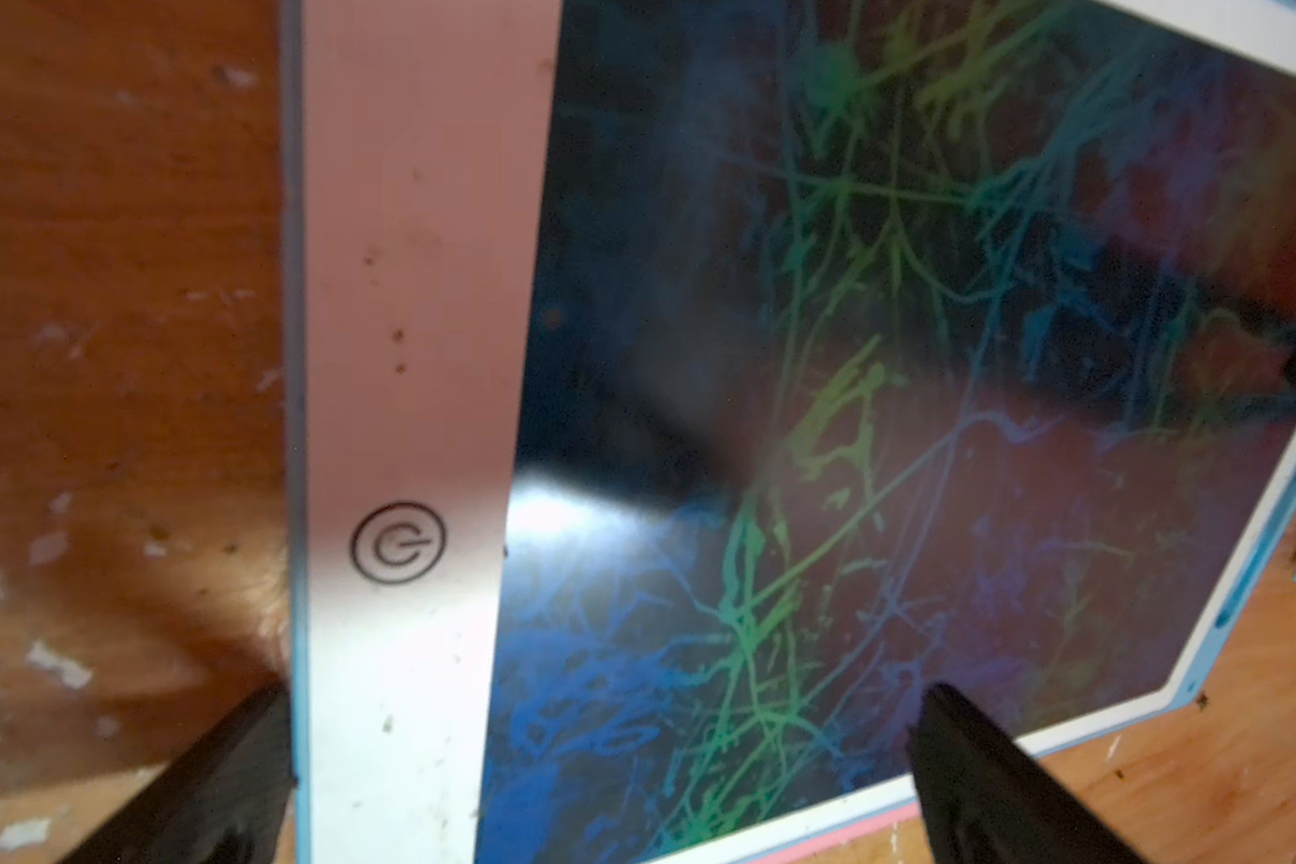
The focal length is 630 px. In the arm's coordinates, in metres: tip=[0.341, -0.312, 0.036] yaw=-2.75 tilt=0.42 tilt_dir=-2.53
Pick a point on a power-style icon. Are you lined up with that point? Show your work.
Power-style icon: pixel (402, 536)
Spot straight below the gripper: (565, 650)
Error right in the picture ≈ -0.024 m
Error up in the picture ≈ 0.028 m
Picture right, in the arm's axes = (cos(yaw), sin(yaw)) = (cos(-2.75), sin(-2.75)) = (-0.924, -0.382)
Picture up, in the arm's axes = (-sin(yaw), cos(yaw)) = (0.382, -0.924)
Move = error right * picture right + error up * picture up = -0.024 * (-0.924, -0.382) + 0.028 * (0.382, -0.924) = (0.033, -0.017) m
Goal = tip + move = (0.341, -0.312) + (0.033, -0.017) = (0.374, -0.329) m
Length of the move = sqrt(0.033^2 + (-0.017)^2) = 0.037 m
Lined up (within 0.02 m)? 0.037 >= 0.02, so no
